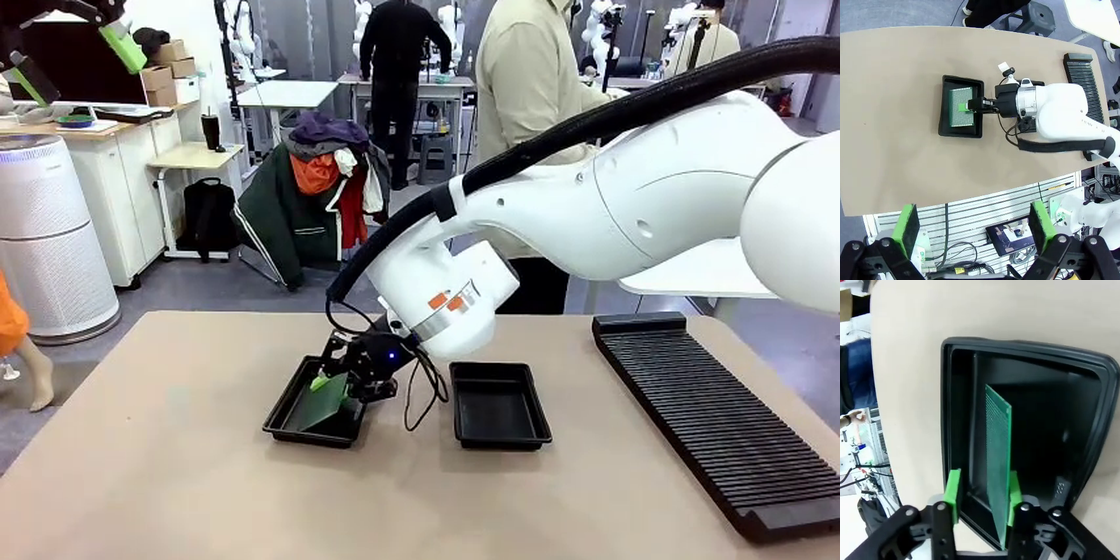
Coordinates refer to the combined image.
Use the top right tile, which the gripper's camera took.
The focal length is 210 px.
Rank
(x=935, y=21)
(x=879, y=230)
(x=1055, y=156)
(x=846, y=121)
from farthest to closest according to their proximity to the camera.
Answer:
(x=935, y=21)
(x=1055, y=156)
(x=879, y=230)
(x=846, y=121)

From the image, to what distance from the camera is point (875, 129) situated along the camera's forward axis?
572 millimetres

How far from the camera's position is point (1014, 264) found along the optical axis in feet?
2.852

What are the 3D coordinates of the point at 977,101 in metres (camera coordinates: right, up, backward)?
(-0.007, 0.104, -0.558)

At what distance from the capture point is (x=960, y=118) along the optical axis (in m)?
0.661

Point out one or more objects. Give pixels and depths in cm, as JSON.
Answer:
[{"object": "BCB", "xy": [960, 119], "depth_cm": 66.1}, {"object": "tray", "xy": [945, 119], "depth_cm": 64.7}]

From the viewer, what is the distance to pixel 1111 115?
1.778 m

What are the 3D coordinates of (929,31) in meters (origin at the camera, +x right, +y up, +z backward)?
(-0.170, 0.372, -0.636)

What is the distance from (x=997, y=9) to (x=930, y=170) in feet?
3.775

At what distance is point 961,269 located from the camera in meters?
0.744

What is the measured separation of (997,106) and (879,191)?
426 millimetres

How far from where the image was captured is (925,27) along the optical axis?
63.0 cm

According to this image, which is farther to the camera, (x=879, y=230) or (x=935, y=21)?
(x=935, y=21)

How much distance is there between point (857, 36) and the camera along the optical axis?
54.7 cm

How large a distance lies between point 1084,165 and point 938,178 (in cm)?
64.2

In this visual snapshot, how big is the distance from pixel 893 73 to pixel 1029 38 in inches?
21.75

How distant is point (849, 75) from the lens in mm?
542

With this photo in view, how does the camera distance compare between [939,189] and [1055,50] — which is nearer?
[939,189]
